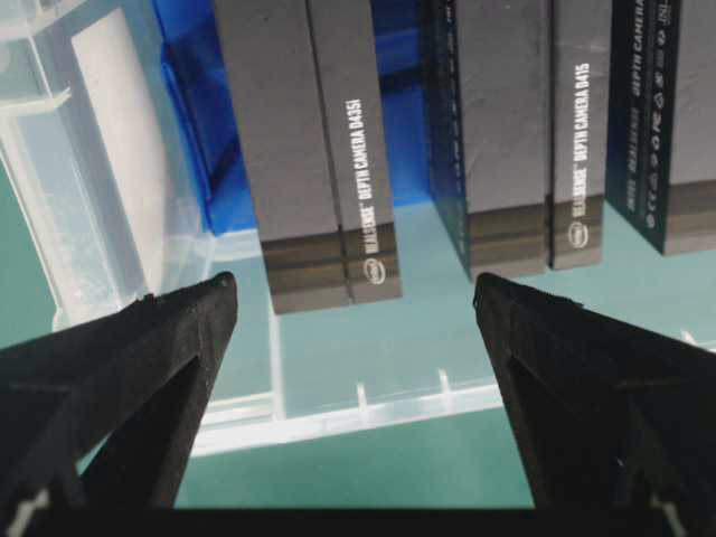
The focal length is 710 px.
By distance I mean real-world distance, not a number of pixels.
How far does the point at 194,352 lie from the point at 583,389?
2.99 inches

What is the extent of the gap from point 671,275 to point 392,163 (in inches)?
5.30

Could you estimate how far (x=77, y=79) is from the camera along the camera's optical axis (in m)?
0.200

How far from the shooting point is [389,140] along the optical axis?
0.338 metres

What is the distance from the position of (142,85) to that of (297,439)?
0.455ft

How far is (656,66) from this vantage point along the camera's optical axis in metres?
0.256

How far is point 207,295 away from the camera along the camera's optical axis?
0.146 metres

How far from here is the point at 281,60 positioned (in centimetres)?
23.5

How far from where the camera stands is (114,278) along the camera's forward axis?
0.216 meters

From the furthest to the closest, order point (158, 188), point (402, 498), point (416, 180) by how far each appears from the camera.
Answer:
point (402, 498) → point (416, 180) → point (158, 188)

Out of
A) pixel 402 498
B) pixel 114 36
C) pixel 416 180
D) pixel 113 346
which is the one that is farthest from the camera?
pixel 402 498

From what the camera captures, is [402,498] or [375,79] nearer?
[375,79]

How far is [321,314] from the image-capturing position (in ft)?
0.989

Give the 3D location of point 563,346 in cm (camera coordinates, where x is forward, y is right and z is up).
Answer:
(10.8, 3.3, -1.3)

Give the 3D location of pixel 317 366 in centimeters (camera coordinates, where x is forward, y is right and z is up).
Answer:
(26.9, -1.1, -3.9)

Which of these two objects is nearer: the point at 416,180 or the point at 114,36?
the point at 114,36

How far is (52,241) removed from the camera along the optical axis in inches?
8.08

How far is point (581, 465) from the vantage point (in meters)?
0.124

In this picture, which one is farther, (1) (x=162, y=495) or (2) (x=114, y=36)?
(2) (x=114, y=36)

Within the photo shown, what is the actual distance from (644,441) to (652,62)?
0.688ft

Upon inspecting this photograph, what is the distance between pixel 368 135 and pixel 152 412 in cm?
14.3

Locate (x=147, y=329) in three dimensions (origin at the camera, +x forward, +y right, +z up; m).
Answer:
(0.121, -0.034, -0.011)

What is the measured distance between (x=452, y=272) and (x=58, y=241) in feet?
0.562
